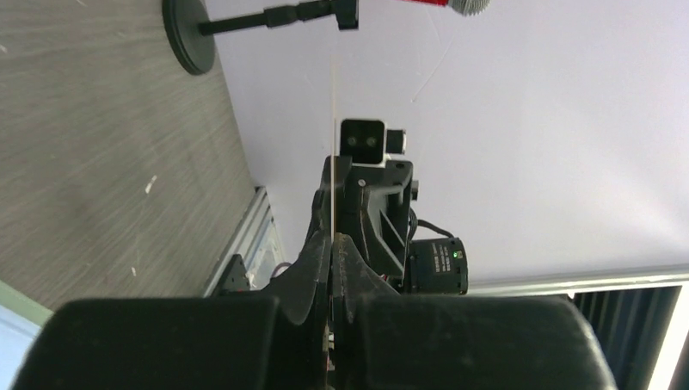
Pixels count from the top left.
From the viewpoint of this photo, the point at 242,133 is 67.8 cm away.
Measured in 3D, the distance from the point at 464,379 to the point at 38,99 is 32.4 cm.
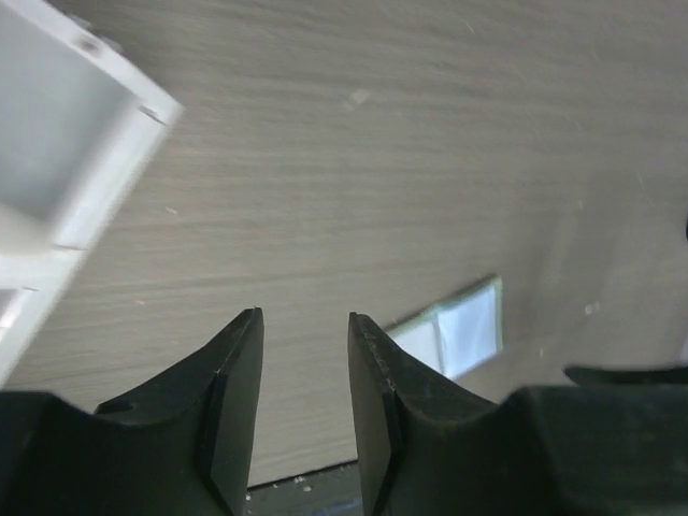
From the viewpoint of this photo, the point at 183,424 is 5.7 cm away.
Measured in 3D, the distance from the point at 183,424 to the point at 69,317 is 31.2 cm.
